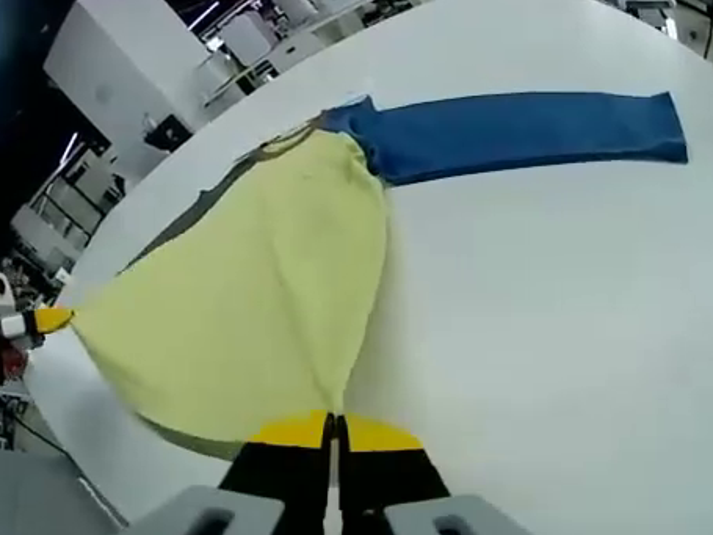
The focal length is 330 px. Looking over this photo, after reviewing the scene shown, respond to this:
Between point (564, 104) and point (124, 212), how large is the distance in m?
1.486

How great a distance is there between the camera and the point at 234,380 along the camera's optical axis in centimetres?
20.7

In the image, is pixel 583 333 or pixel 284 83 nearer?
pixel 583 333

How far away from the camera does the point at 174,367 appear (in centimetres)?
24.0

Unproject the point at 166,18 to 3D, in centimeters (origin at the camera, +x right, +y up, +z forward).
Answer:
(-186.8, 254.7, 221.6)

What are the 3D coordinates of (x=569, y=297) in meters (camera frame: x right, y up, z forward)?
(0.109, -0.016, 0.143)

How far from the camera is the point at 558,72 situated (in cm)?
24.9

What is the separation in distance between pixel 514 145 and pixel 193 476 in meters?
0.347

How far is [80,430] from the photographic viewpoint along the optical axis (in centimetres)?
31.2

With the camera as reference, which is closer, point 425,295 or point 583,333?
point 583,333

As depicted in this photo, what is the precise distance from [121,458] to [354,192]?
35.7 cm

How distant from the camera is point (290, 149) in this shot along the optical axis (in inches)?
16.99

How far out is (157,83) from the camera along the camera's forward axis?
7.106ft

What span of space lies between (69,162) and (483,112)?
679.3 centimetres

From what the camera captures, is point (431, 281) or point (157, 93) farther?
point (157, 93)

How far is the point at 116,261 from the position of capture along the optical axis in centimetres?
69.4

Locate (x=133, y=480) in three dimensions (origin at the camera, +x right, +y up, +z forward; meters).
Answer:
(-0.200, -0.203, 0.207)

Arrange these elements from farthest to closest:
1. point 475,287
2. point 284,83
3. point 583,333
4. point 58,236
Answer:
point 58,236
point 284,83
point 475,287
point 583,333

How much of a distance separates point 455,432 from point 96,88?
366.4 cm

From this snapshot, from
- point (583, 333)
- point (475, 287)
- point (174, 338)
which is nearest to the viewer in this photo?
point (583, 333)

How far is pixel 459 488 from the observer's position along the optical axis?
11.7 centimetres

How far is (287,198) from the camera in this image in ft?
1.055

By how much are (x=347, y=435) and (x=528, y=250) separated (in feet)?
0.463
